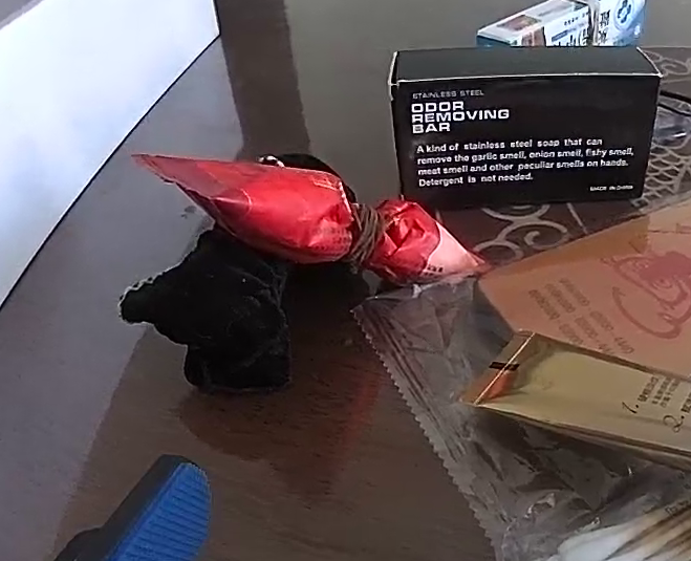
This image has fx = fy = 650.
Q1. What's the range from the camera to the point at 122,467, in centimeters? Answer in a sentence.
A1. That's 19.6 cm.

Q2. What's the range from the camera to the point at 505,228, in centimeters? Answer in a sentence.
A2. That's 25.2 cm.

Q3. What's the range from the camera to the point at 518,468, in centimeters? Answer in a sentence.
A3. That's 17.2 cm.

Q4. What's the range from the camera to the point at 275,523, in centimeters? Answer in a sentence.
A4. That's 17.4 cm.

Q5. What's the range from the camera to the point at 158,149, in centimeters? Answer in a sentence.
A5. That's 34.9 cm.

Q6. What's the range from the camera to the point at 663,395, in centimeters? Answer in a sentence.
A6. That's 14.6 cm.

